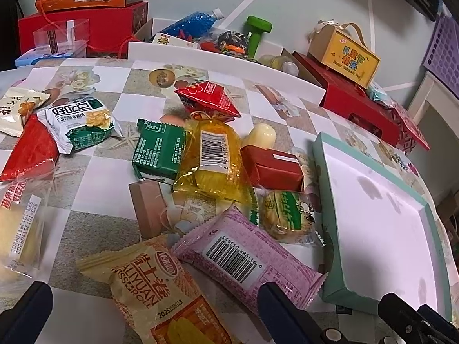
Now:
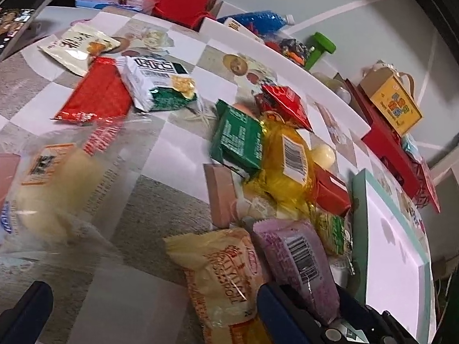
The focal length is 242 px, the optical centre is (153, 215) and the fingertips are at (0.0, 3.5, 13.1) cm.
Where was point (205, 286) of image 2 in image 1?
[122, 295]
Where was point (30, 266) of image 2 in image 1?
out of view
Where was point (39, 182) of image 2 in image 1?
out of view
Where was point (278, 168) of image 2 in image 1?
[197, 166]
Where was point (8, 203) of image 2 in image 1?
out of view
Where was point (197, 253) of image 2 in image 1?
[104, 267]
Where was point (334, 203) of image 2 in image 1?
[282, 179]
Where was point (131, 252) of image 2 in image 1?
[69, 279]
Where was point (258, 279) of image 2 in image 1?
[179, 280]
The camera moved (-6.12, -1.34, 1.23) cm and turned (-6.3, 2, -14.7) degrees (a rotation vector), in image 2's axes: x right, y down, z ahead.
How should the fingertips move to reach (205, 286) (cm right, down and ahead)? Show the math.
In image 1: (122, 295)
Lens distortion: small
Without the rotation = (122, 295) rotated by (6.3, -2, 14.7) degrees = (99, 256)
Disparity in x = 99 - 205 = -106 px
Pixels from centre = 99 - 153 = -54 px
Depth = (focal length * move right - pixels from centre * move ahead) / disparity = (242 * (-6.12) - (-54) * 1.23) / (-106) = (-1481.04 - (-66.42)) / (-106) = -1414.62 / (-106) = 13.3 cm
Right of the camera ≈ 2.9 cm
Down from the camera ≈ 4.1 cm
From the fingertips = (right, down, depth) - fingertips = (2.9, 4.1, 13.3) - (0.0, 3.5, 13.1) = (2.9, 0.6, 0.2) cm
If I closed now, would that point be between the fingertips? maybe
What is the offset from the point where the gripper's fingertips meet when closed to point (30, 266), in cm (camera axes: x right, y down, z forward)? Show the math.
In image 1: out of view, so can't triangulate
Depth by eye ≈ 13.5 cm
Right of the camera ≈ -7.7 cm
Down from the camera ≈ 3.2 cm
From the fingertips = (right, down, depth) - fingertips = (-7.7, 3.2, 13.5) - (0.0, 3.5, 13.1) = (-7.7, -0.3, 0.4) cm
If I closed now, would that point be between the fingertips? no
